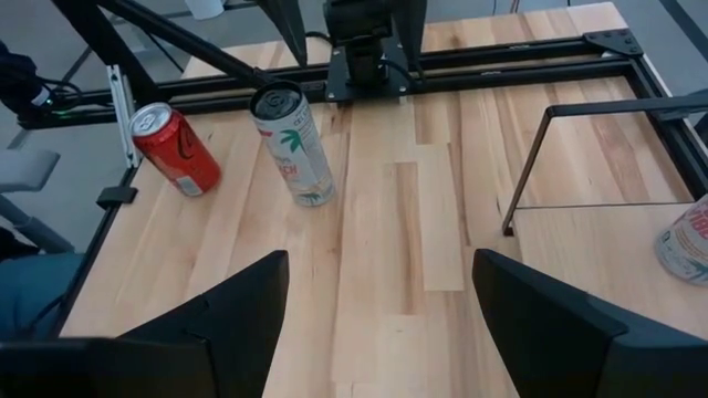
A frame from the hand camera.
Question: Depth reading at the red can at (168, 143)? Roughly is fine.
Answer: 43 cm

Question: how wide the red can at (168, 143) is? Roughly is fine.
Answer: 6 cm

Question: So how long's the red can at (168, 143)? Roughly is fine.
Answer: 13 cm

